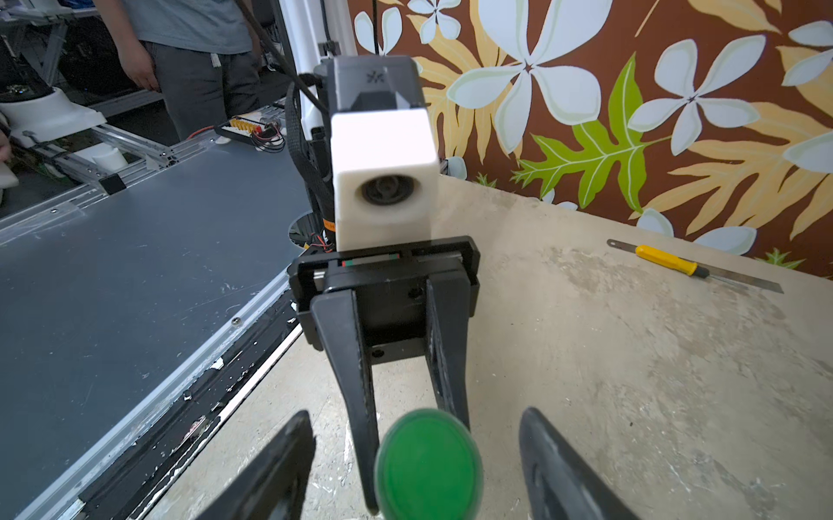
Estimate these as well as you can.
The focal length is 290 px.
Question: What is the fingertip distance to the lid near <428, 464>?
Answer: 0.4 inches

